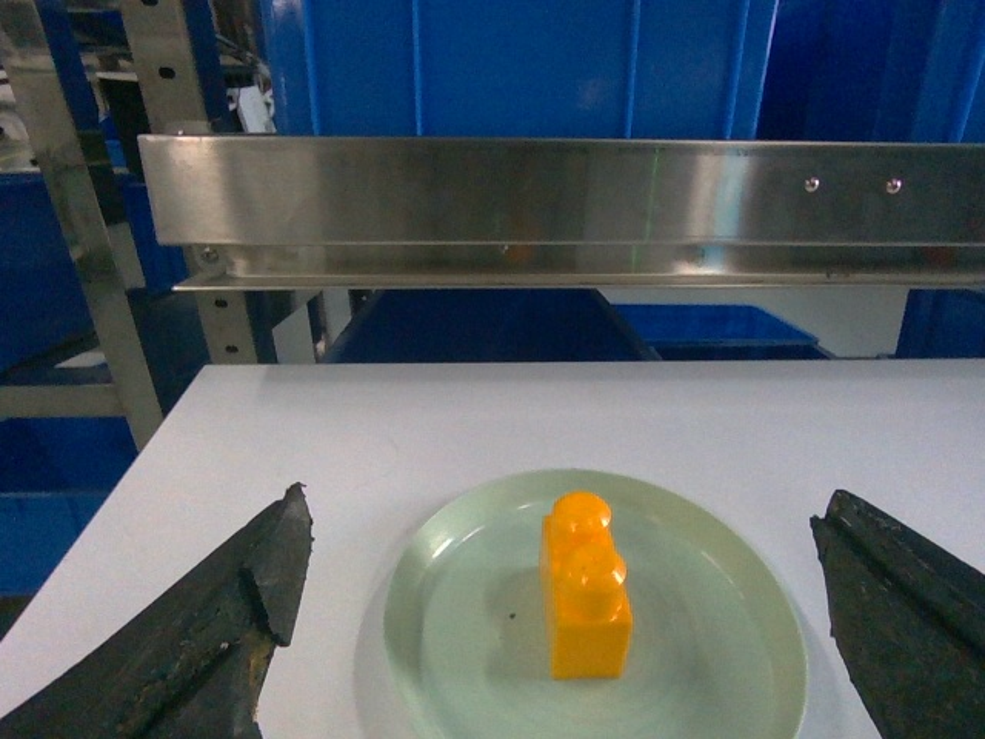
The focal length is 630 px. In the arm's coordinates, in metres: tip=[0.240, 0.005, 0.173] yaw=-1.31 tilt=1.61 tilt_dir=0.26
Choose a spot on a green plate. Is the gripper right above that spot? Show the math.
Green plate: pixel (724, 678)
Where the gripper would land: below the picture
Gap right in the picture ≈ 0.082 m
Gap up in the picture ≈ 0.095 m
Picture right, in the arm's axes = (cos(yaw), sin(yaw)) = (cos(-1.31), sin(-1.31)) = (0.258, -0.966)
Picture up, in the arm's axes = (-sin(yaw), cos(yaw)) = (0.966, 0.258)
Move = gap right × picture right + gap up × picture up = 0.082 × (0.258, -0.966) + 0.095 × (0.966, 0.258) = (0.113, -0.055) m
Target = tip + move = (0.240, 0.005) + (0.113, -0.055) = (0.353, -0.050) m
Distance to move = √(0.113² + (-0.055)²) = 0.126 m
Lined up (within 0.02 m)? 0.126 ≥ 0.02, so no
